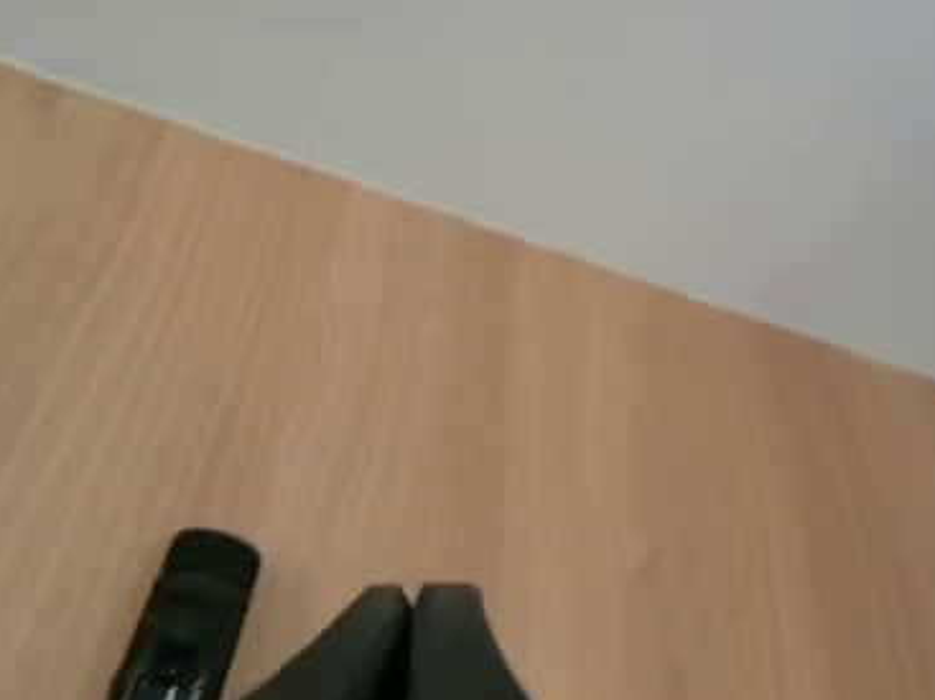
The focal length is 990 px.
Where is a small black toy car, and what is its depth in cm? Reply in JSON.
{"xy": [187, 635], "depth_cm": 26.8}
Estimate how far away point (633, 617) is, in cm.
35.1
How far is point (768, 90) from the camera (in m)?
0.41
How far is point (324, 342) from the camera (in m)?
0.38
